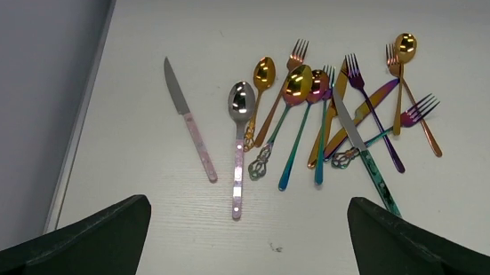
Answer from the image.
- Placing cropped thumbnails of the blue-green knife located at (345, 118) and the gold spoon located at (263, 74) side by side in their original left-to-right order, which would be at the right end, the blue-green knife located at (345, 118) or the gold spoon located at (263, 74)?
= the blue-green knife
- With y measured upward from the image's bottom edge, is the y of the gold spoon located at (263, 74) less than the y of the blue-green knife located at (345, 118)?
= no
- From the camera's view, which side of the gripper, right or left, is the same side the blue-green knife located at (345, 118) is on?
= right
